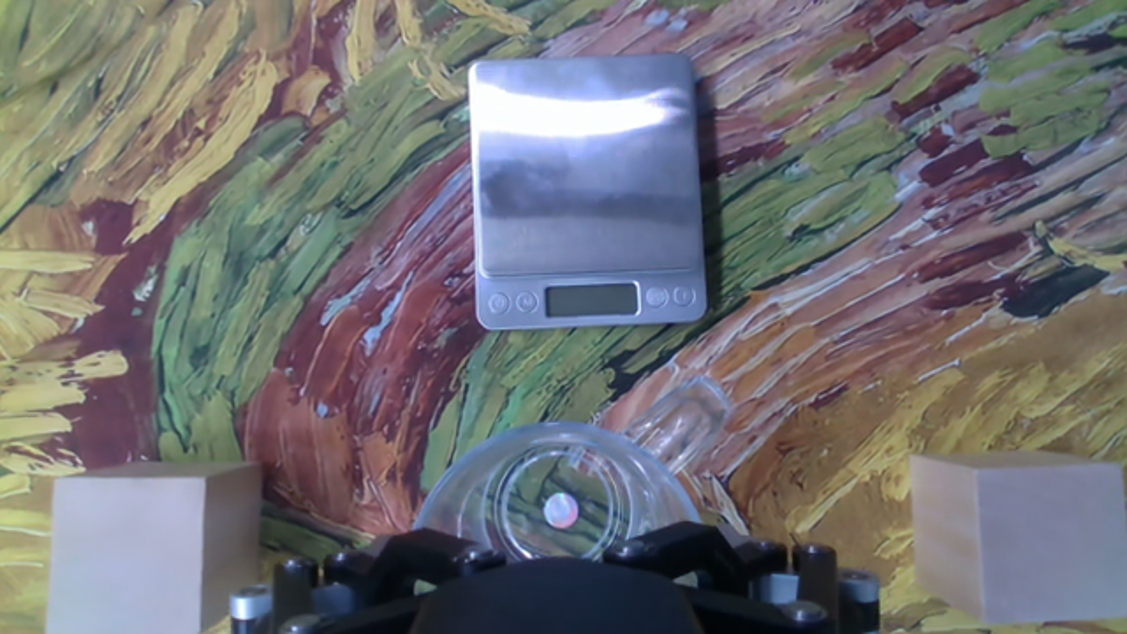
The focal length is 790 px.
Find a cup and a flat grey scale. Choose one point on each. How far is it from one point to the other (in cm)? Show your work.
Cup: at (560, 501), depth ≈ 35.8 cm
Flat grey scale: at (587, 187), depth ≈ 36.6 cm
Offset across the image ≈ 14.3 cm
Depth offset = 36.6 - 35.8 = 0.8 cm
Straight-line distance = sqrt(offset across the image^2 + depth offset^2) = sqrt(14.3^2 + 0.8^2) = 14.3 cm
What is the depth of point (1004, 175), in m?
0.38
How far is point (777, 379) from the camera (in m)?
0.37
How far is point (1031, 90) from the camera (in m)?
0.39
